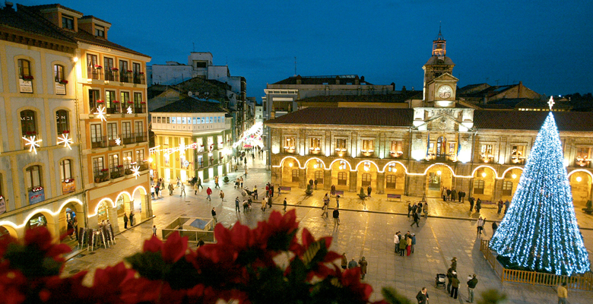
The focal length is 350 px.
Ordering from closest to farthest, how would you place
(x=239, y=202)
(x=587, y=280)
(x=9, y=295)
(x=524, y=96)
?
(x=9, y=295) → (x=587, y=280) → (x=239, y=202) → (x=524, y=96)

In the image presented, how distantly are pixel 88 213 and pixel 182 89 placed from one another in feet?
118

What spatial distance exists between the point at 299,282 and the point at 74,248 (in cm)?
2381

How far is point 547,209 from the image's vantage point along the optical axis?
1883 cm

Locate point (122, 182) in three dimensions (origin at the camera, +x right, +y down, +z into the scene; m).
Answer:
(-12.98, 2.29, 25.92)

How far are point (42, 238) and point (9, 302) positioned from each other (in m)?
1.28

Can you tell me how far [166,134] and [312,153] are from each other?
17545 mm

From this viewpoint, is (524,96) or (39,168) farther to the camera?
(524,96)

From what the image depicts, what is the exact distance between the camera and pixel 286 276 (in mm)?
3902

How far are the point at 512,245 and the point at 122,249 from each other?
23.5 meters

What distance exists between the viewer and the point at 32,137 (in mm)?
19188

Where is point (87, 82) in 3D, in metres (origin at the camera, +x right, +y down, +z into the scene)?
(-13.39, -4.45, 22.27)

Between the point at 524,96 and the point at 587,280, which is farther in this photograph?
the point at 524,96

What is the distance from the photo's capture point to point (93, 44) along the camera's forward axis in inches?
880

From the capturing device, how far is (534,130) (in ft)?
114

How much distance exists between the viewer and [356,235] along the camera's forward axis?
2573cm

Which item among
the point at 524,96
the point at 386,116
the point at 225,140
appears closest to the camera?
the point at 386,116

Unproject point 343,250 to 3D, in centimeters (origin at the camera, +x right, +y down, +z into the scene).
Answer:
(305, 642, 2272)

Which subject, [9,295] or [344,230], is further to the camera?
[344,230]

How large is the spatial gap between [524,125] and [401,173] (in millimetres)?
13197

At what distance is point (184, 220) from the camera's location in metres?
25.2

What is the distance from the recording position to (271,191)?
35688mm

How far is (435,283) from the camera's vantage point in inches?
730
